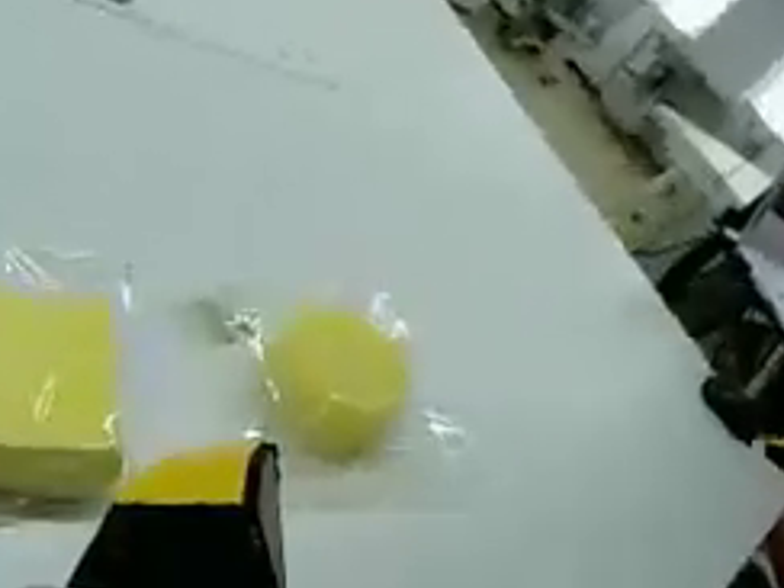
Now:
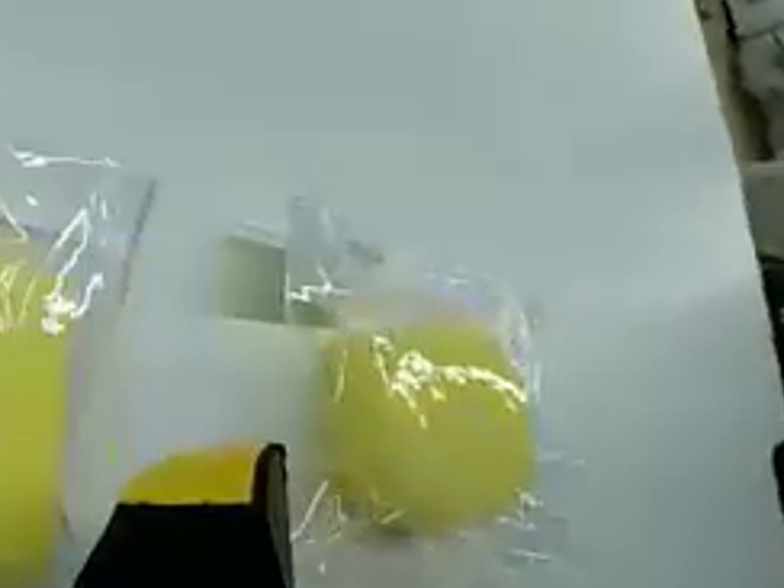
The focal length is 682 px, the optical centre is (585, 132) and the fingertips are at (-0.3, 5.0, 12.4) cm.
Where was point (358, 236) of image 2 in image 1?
[270, 287]
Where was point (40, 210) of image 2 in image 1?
[79, 291]
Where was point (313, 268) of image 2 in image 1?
[242, 308]
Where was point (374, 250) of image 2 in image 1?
[283, 292]
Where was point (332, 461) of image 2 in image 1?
[281, 424]
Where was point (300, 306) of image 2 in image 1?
[239, 328]
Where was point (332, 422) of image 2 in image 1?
[274, 397]
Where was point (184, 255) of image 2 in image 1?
[160, 314]
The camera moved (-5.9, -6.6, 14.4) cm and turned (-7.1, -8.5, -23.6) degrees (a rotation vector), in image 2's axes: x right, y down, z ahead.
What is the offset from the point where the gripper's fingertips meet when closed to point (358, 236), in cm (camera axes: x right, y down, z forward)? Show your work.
In image 1: (270, 287)
Lens distortion: large, but it mostly cancels out here
Corrected for the turn = (270, 287) rotated by (7.1, 8.5, 23.6) degrees = (369, 87)
Shift in y = 87 - 236 = -149 px
Pixels from centre = 87 - 132 = -45 px
Depth = (focal length * move down - pixels from centre * move ahead) / shift = (682 * (-6.6) - (-45) * 14.4) / (-149) = (-4501.2 - (-648)) / (-149) = -3853.2 / (-149) = 25.9 cm
Right of the camera: about -9.0 cm
Down from the camera: about 4.1 cm
Offset = (right, down, depth) - fingertips = (-9.0, 4.1, 25.9) - (-0.3, 5.0, 12.4) = (-8.7, -0.9, 13.5) cm
Between the fingers? no
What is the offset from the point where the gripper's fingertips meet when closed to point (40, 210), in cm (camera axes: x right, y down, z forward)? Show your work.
In image 1: (79, 291)
Lens distortion: too large to triangulate
Depth: about 14.1 cm
Right of the camera: about -14.9 cm
Down from the camera: about 2.1 cm
Offset = (right, down, depth) - fingertips = (-14.9, 2.1, 14.1) - (-0.3, 5.0, 12.4) = (-14.6, -2.9, 1.7) cm
Between the fingers? no
